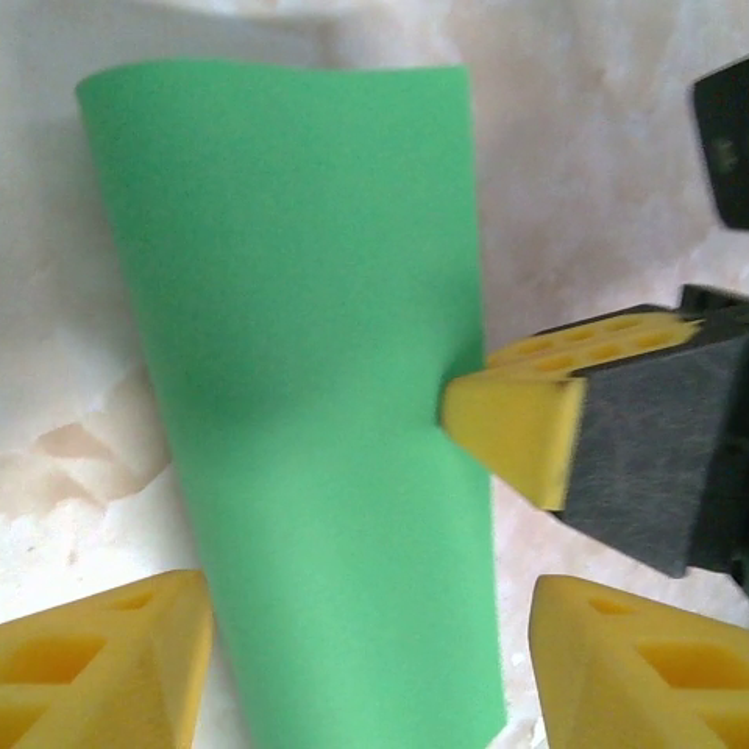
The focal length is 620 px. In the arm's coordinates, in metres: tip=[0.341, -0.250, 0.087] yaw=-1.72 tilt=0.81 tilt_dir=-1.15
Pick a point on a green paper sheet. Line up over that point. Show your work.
Green paper sheet: at (291, 206)
Going straight down, the gripper lands at: (195, 520)
Error right in the image ~ 0.014 m
Error up in the image ~ 0.069 m
Image right, in the arm's axes = (cos(yaw), sin(yaw)) = (cos(-1.72), sin(-1.72)) = (-0.149, -0.989)
Image up, in the arm's axes = (-sin(yaw), cos(yaw)) = (0.989, -0.149)
Move = error right * image right + error up * image up = 0.014 * (-0.149, -0.989) + 0.069 * (0.989, -0.149) = (0.066, -0.024) m
Target = tip + move = (0.341, -0.250) + (0.066, -0.024) = (0.407, -0.274) m
Distance to move = sqrt(0.066**2 + (-0.024)**2) = 0.070 m
Already lined up (within 0.02 m)? 0.070 >= 0.02, so no
